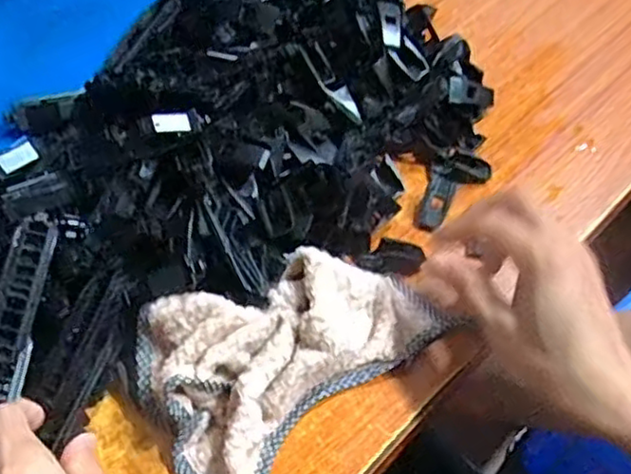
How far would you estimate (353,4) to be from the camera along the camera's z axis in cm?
49.7

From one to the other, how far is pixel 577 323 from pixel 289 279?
0.155 metres

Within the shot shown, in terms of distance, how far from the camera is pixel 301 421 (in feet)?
1.184

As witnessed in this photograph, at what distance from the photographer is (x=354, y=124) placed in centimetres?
45.5

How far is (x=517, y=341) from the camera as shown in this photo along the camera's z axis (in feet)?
1.024

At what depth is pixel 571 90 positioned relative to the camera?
0.505m

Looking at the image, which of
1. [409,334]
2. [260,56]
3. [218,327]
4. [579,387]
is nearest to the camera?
[579,387]

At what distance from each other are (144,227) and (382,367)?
0.499 ft

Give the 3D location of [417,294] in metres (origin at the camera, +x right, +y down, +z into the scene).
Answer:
(0.062, 0.035, 0.402)

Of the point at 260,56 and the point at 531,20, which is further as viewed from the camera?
the point at 531,20

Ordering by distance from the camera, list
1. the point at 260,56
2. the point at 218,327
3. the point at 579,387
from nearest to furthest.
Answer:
the point at 579,387
the point at 218,327
the point at 260,56

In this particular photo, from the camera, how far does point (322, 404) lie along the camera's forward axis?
365 millimetres

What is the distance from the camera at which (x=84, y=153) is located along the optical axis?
0.383m

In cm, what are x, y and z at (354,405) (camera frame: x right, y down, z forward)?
(2.1, 9.2, 36.3)

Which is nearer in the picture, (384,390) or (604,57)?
(384,390)

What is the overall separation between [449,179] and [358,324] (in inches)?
5.26

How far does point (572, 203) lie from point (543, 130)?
0.068 metres

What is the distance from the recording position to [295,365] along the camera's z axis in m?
0.348

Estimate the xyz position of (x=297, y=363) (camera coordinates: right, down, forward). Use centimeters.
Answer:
(-0.9, 6.5, 34.8)

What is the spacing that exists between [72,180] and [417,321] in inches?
8.27

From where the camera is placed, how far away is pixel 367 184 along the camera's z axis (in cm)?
42.3

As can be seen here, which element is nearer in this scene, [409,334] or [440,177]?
[409,334]

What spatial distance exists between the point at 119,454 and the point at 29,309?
0.288 ft
